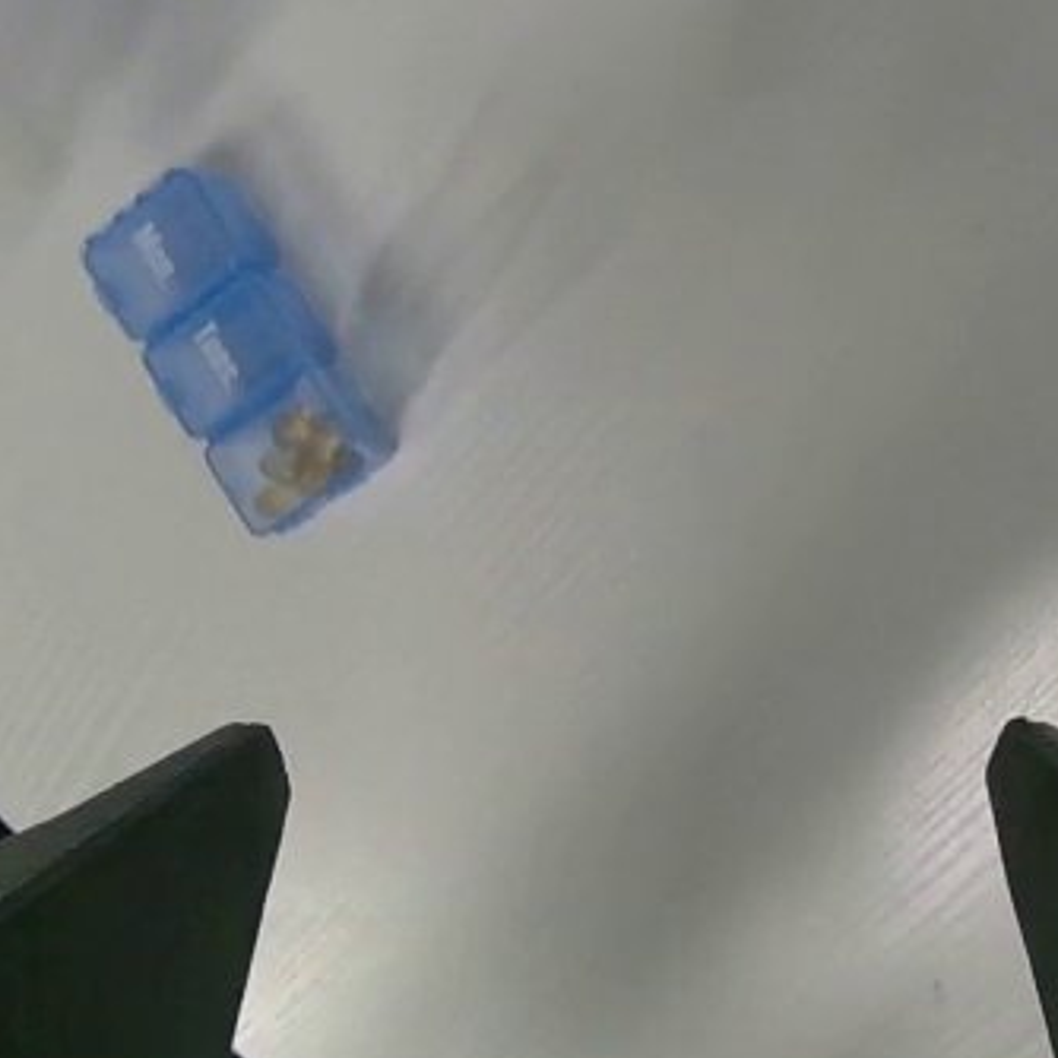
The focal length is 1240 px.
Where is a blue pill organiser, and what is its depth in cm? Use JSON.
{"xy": [182, 267], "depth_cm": 29.7}
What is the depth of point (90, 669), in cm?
35.8
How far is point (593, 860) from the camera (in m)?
0.328
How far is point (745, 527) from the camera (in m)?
0.296
